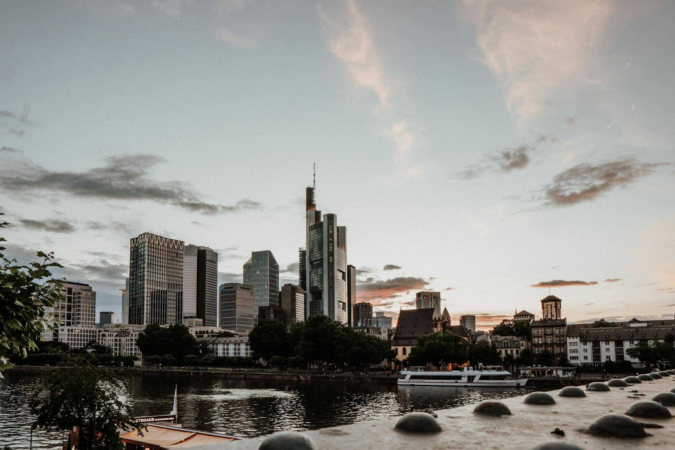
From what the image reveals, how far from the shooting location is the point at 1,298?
10953 millimetres

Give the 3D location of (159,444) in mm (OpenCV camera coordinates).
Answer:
(-11649, 14339, 34625)

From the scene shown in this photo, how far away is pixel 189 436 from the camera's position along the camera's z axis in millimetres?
36531

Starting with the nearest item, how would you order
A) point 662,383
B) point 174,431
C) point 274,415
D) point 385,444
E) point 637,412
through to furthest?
1. point 385,444
2. point 637,412
3. point 662,383
4. point 174,431
5. point 274,415

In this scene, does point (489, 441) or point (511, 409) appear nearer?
point (489, 441)

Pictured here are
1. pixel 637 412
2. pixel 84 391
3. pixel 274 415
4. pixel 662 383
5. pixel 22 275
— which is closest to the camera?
pixel 637 412

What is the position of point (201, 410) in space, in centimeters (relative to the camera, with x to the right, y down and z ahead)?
(-1752, 2393, 6844)

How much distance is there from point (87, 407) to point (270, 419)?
1425 inches

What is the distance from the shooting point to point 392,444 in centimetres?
589

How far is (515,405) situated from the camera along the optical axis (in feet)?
33.0

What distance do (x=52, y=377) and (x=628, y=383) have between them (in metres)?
25.7

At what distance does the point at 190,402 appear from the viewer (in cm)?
7750

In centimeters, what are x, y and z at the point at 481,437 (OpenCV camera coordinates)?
(180, 266, 662)

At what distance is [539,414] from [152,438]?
110 ft

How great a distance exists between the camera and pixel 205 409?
2707 inches

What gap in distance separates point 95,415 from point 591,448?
2826cm

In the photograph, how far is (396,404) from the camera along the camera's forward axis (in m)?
74.6

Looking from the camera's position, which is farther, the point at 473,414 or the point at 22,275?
the point at 22,275

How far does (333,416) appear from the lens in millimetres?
61500

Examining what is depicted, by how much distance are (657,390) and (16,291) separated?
16973 millimetres

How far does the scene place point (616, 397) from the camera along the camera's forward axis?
12352mm

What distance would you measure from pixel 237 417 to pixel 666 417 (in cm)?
5954

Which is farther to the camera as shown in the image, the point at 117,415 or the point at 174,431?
the point at 174,431
